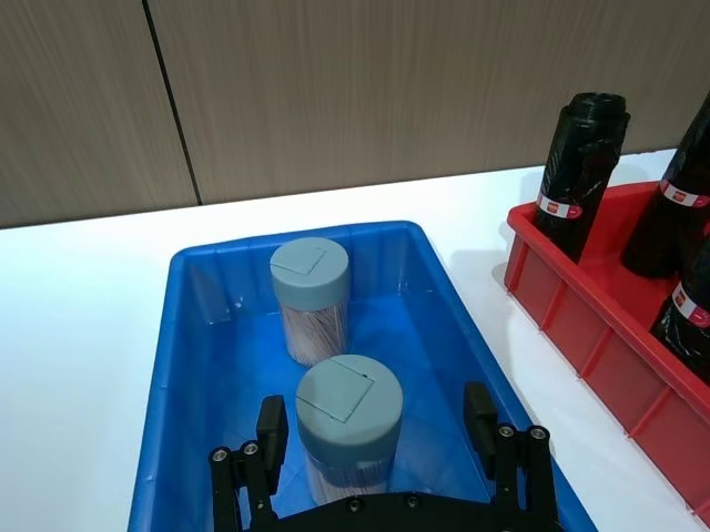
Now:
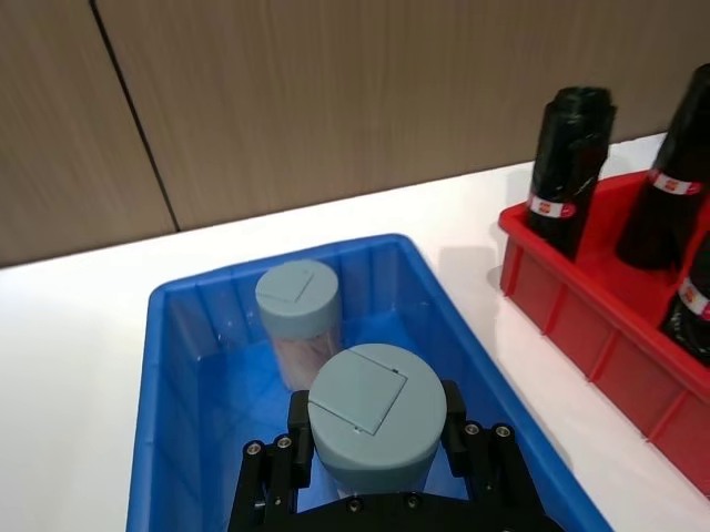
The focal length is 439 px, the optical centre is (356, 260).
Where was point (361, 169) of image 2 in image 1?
[380, 158]
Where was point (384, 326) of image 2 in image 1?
[389, 309]
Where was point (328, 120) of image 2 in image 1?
[353, 107]
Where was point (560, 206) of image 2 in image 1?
[567, 207]
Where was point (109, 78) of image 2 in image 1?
[147, 51]
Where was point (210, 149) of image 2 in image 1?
[236, 126]
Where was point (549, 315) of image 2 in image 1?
[548, 311]
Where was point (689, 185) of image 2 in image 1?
[696, 198]
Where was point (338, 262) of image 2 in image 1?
[351, 242]
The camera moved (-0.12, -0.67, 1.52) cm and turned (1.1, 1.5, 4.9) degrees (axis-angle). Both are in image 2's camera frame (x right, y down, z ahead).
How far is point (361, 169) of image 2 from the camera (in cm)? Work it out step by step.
Match in image 1: (380, 158)
Lens distortion: small
With the camera's turn undone = (380, 158) rotated by (-1.1, -1.5, -4.9) degrees = (360, 166)
Disparity in y = 166 - 169 = -3 px, too small to triangulate
Depth: about 48.5 cm
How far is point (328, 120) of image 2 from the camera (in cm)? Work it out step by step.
Match in image 1: (353, 107)
Lens distortion: small
With the camera's turn undone = (353, 107) rotated by (-1.1, -1.5, -4.9) degrees = (329, 118)
Disparity in y = 118 - 120 = -2 px, too small to triangulate
Depth: about 44.1 cm
